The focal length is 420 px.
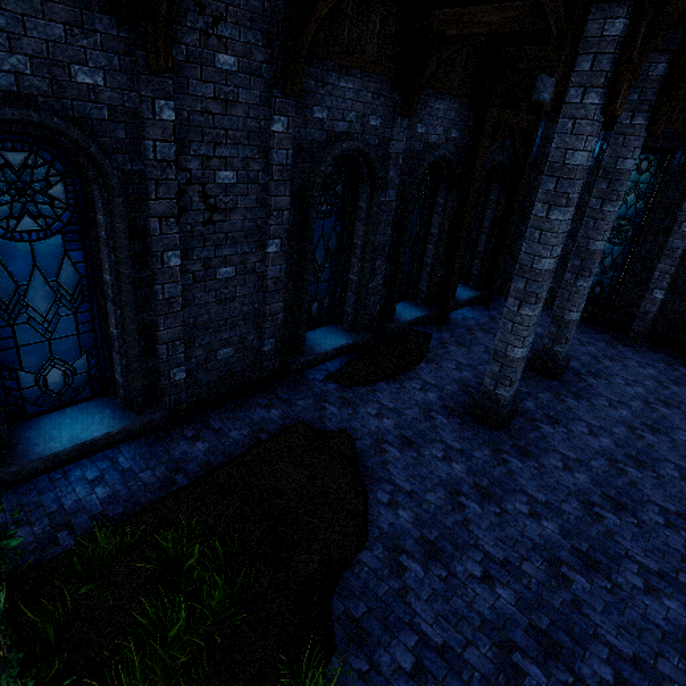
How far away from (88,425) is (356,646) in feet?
14.9

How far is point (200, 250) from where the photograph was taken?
6389 millimetres

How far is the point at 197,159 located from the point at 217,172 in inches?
14.0

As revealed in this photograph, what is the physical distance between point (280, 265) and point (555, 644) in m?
6.42

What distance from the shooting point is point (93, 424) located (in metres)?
6.16

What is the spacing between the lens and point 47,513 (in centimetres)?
555

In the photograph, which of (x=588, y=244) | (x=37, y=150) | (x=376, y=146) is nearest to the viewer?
(x=37, y=150)

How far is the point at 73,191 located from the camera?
5223 millimetres

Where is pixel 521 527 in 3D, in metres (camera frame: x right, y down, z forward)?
(2.54, 2.62, 6.26)

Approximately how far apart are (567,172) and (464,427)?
186 inches

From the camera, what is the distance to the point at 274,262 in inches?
293

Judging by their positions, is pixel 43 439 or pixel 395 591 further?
pixel 43 439

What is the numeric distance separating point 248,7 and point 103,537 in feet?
22.6

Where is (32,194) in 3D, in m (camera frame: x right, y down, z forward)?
(-3.73, -1.80, 4.94)

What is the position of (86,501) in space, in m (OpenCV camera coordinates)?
(-3.44, 2.10, 5.78)

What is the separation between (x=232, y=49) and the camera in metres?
5.51

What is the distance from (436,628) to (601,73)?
289 inches

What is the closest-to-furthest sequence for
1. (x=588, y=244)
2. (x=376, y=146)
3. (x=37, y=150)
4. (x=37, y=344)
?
1. (x=37, y=150)
2. (x=37, y=344)
3. (x=376, y=146)
4. (x=588, y=244)

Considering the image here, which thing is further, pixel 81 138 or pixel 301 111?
pixel 301 111

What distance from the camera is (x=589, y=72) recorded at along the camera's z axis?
5733mm

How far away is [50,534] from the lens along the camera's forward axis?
17.4 ft

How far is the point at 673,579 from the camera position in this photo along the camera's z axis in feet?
19.1

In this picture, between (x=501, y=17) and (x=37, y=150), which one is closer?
(x=37, y=150)
